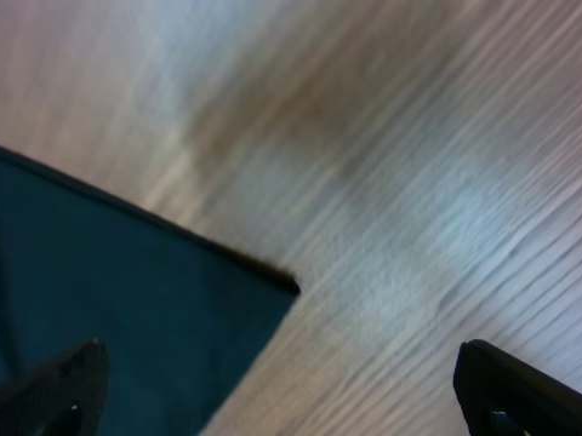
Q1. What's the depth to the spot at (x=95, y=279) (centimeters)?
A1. 21.3

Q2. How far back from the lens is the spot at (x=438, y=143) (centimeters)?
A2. 18.1

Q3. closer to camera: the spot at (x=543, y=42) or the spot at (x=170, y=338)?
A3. spot at (x=543, y=42)

